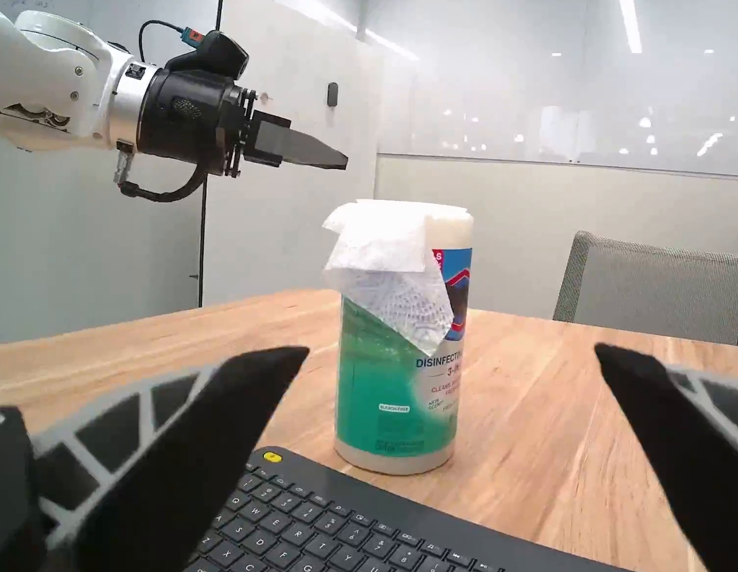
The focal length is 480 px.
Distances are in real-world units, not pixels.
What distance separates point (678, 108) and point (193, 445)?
2756 millimetres

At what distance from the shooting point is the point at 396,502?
0.326 m

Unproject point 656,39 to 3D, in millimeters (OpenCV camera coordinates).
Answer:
(1496, -1289, 2119)

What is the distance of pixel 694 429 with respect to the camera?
7.1cm

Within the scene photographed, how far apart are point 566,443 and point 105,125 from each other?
486 millimetres

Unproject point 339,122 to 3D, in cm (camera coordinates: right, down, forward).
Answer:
(-17.9, -89.8, 258.6)

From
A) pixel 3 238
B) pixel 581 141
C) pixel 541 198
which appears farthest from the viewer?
pixel 541 198

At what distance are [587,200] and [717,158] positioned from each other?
70.0 centimetres

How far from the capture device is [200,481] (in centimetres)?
8.5

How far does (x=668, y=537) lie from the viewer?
30.0 centimetres

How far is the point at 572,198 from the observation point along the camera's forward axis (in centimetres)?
247.5

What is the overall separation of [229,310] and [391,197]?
7.623 ft

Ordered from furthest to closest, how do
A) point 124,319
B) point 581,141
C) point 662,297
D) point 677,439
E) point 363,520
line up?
point 581,141 → point 124,319 → point 662,297 → point 363,520 → point 677,439

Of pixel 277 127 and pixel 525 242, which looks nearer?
pixel 277 127

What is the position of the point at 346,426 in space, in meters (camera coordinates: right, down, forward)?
(-0.020, 0.115, 0.403)

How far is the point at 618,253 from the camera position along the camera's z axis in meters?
1.055

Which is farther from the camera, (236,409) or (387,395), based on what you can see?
(387,395)

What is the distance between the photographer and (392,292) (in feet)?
1.120

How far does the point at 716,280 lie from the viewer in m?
0.897

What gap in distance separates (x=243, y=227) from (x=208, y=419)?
7.241ft

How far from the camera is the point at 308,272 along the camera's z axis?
260.5 cm

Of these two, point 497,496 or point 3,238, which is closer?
point 497,496

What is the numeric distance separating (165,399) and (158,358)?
0.588 metres
